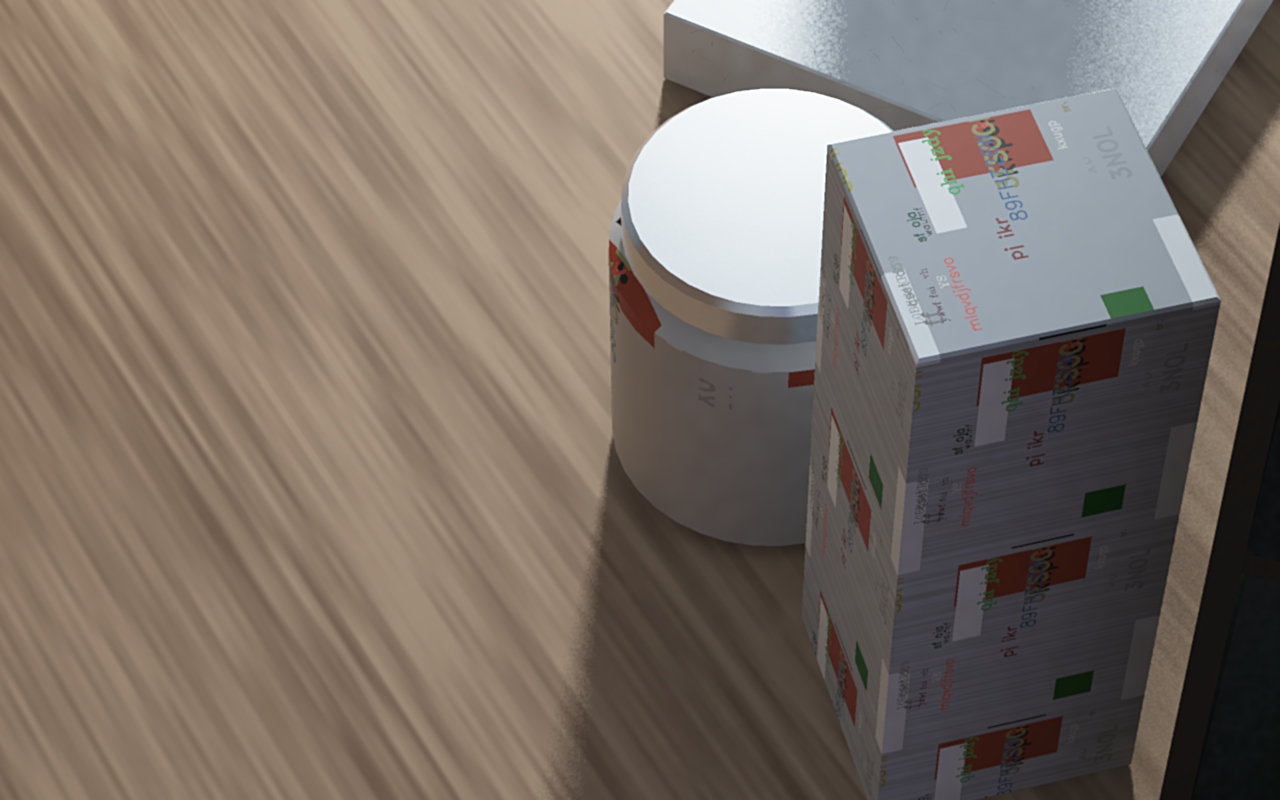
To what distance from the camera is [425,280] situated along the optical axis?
3.314 feet

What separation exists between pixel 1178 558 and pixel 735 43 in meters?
0.216

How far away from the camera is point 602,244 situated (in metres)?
1.019

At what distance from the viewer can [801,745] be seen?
90.4cm

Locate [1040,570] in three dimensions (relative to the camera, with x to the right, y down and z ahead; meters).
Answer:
(0.097, 0.041, 0.816)

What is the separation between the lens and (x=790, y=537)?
0.936 m

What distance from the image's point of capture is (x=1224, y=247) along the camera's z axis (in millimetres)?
1016

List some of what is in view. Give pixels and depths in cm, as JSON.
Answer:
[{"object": "box", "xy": [998, 443], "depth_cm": 77.2}]

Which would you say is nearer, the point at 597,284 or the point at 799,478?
the point at 799,478

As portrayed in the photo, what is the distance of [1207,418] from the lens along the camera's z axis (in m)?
0.974

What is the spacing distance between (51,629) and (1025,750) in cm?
27.0

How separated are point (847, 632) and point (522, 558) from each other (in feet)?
0.371

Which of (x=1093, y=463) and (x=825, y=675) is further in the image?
(x=825, y=675)

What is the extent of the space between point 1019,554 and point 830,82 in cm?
25.5

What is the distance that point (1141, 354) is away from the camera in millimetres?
760

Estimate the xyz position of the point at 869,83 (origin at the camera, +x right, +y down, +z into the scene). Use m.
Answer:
(0.070, -0.096, 1.020)

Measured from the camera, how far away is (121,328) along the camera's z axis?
3.277 ft

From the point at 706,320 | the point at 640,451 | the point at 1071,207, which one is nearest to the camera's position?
the point at 1071,207
